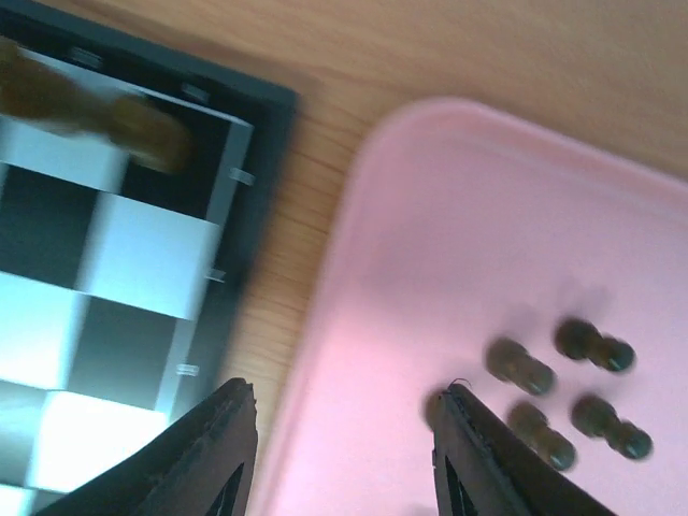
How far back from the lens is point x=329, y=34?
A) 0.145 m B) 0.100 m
A
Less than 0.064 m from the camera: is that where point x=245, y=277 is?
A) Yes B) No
B
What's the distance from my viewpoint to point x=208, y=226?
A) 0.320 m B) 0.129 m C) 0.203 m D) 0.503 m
B
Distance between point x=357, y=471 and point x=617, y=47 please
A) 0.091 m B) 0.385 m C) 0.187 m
C
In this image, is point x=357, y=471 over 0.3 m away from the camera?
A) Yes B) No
B
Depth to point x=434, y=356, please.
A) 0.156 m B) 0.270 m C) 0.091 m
A
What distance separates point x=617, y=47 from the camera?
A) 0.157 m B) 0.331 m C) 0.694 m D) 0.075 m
A
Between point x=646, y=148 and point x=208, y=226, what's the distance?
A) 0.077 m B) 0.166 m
B
